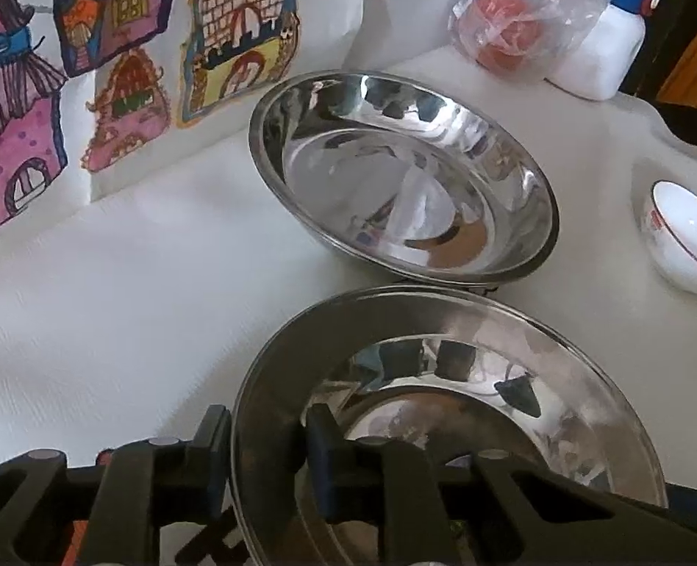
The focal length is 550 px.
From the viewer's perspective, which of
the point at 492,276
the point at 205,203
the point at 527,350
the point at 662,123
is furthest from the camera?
the point at 662,123

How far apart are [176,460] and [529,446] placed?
0.136 m

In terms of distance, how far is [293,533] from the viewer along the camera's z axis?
0.409 ft

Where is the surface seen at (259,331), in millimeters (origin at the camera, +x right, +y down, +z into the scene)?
(-35, 19, 215)

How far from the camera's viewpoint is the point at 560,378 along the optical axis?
19.4 centimetres

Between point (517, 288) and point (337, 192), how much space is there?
0.104 m

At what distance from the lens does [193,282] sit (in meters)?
0.221

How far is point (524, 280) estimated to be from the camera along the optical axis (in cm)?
28.0

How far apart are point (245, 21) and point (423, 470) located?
231 mm

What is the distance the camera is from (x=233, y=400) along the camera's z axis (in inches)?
7.60

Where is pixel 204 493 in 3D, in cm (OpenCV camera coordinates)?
(-2.5, 3.9, 9.2)

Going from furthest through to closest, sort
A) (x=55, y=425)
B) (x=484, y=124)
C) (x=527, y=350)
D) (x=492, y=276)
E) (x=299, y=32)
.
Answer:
(x=484, y=124)
(x=299, y=32)
(x=492, y=276)
(x=527, y=350)
(x=55, y=425)

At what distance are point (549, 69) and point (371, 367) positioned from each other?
1.260 feet

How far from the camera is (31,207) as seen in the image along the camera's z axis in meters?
0.207

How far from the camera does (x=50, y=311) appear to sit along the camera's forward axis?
0.628 ft

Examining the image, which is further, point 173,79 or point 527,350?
point 173,79

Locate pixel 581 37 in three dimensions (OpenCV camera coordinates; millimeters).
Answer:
(210, -210, 414)

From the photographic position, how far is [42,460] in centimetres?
8.2

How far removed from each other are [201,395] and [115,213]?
98 mm

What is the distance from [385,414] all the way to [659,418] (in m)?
0.167

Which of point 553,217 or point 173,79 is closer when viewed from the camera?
point 173,79

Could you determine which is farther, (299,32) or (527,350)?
(299,32)

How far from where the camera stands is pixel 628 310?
29.2 cm
